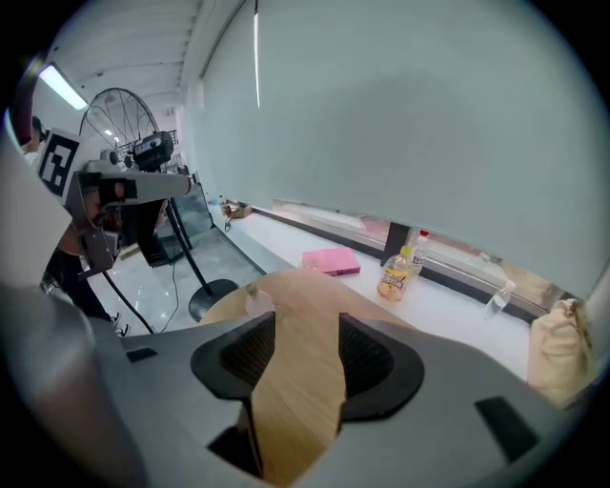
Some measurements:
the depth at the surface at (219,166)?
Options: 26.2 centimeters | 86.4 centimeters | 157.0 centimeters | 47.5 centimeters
157.0 centimeters
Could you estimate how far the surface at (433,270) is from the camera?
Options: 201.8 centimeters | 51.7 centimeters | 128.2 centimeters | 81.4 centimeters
51.7 centimeters
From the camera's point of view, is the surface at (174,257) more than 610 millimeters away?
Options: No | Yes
Yes
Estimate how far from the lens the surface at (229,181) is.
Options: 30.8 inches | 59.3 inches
59.3 inches
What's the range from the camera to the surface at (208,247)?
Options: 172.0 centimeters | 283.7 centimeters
172.0 centimeters
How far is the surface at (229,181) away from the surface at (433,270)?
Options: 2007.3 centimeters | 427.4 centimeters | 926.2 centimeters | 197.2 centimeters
197.2 centimeters
